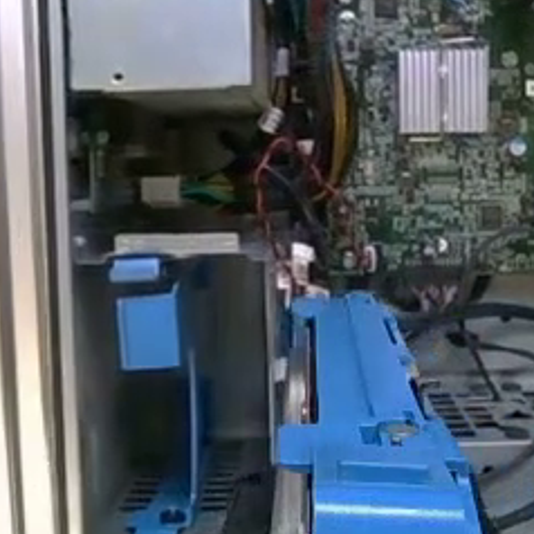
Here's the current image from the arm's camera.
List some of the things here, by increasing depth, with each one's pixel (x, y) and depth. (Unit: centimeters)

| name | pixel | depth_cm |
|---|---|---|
| black cable | [295, 191] | 38.1 |
| black cable | [474, 265] | 45.4 |

